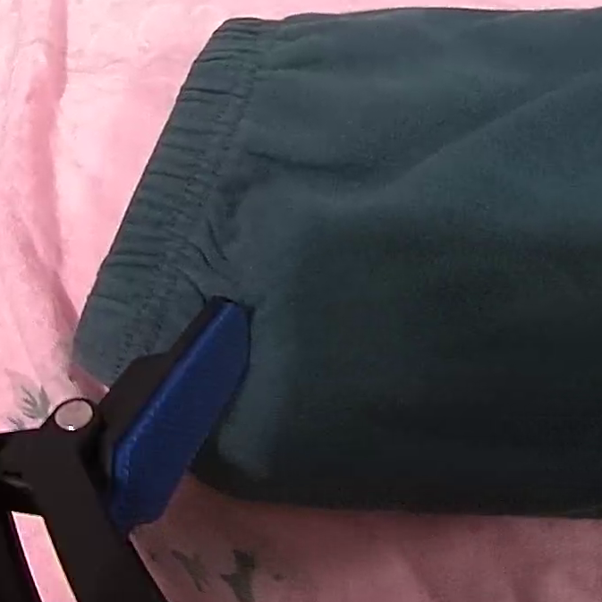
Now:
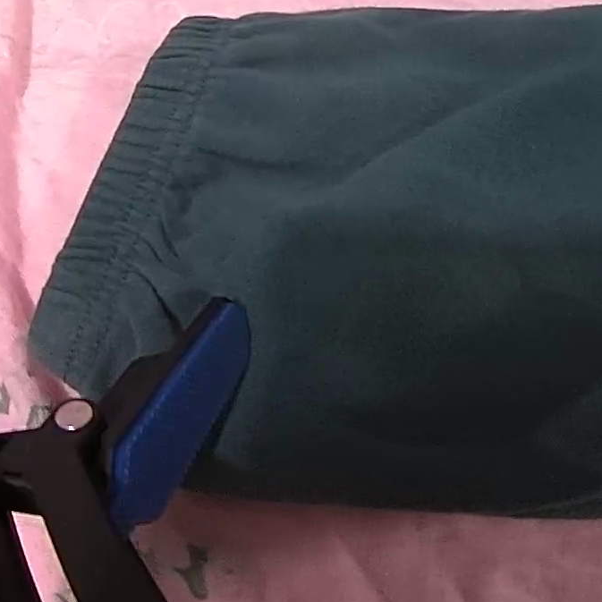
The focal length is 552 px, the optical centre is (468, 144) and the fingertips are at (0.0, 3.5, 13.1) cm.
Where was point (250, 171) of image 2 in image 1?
[299, 173]
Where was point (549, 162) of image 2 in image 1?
[601, 164]
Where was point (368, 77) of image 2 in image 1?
[418, 77]
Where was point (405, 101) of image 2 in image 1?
[455, 101]
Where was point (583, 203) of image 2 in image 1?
out of view
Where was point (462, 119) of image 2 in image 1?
[512, 119]
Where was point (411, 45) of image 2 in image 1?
[459, 45]
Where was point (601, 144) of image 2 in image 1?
out of view
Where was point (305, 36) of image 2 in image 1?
[352, 37]
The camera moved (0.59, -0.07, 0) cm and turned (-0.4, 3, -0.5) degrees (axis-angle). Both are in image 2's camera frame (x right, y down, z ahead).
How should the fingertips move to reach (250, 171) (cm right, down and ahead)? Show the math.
Same point in image 1: (299, 173)
Lens distortion: too large to triangulate
Estimated depth ≈ 12.9 cm
Right of the camera ≈ -5.4 cm
Down from the camera ≈ 0.7 cm
Offset = (right, down, depth) - fingertips = (-5.4, 0.7, 12.9) - (0.0, 3.5, 13.1) = (-5.4, -2.8, -0.2) cm
Between the fingers? no
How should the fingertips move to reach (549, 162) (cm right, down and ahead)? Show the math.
Same point in image 1: (601, 164)
Lens distortion: too large to triangulate
Estimated depth ≈ 14.2 cm
Right of the camera = (x - centre x) · depth / focal length = (549 - 468) · 14.2 / 552 = 2.1 cm
Down from the camera = (y - centre y) · depth / focal length = (162 - 144) · 14.2 / 552 = 0.5 cm
Offset = (right, down, depth) - fingertips = (2.1, 0.5, 14.2) - (0.0, 3.5, 13.1) = (2.1, -3.0, 1.1) cm
Between the fingers? no
